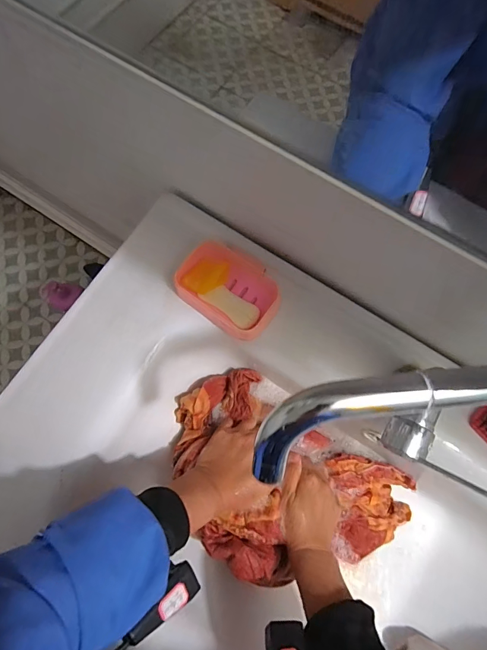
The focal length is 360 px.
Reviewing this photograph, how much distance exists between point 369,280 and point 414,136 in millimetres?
159

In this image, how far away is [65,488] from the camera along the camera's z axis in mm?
411

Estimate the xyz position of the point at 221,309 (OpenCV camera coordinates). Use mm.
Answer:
(-26, -18, 442)

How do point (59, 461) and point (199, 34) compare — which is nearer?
point (59, 461)

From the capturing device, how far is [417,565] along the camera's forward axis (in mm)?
489

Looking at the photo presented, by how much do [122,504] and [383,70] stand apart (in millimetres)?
470

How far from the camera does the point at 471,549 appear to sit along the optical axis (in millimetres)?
461

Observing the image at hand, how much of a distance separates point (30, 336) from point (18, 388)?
0.141 m

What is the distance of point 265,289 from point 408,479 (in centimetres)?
31.8

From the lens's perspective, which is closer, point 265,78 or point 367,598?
point 367,598

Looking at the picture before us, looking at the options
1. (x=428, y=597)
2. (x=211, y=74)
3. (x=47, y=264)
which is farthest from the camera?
(x=211, y=74)

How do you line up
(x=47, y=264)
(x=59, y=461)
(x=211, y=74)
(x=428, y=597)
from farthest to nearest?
(x=211, y=74)
(x=47, y=264)
(x=428, y=597)
(x=59, y=461)

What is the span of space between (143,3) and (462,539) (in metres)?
2.012

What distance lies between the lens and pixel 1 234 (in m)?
1.313

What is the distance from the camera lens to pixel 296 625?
0.331 meters

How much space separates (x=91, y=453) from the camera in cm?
42.8

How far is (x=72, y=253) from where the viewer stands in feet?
4.285

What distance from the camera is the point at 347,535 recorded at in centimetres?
50.1

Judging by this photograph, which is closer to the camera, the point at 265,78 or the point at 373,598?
the point at 373,598

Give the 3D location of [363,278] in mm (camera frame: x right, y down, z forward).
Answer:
(149, -57, 449)

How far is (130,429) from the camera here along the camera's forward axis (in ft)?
1.481

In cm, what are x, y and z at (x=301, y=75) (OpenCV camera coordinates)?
(27.2, -115.7, 168.0)

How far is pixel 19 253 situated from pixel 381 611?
143.0cm
